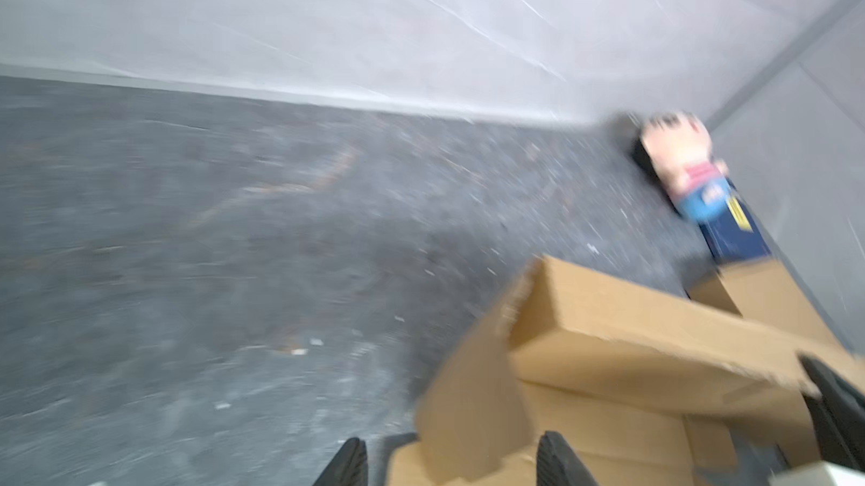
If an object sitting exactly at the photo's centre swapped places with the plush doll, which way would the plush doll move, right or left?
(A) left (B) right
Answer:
(A) left
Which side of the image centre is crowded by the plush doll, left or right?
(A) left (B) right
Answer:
(B) right
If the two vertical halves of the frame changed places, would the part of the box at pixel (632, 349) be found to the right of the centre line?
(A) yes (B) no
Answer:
(B) no
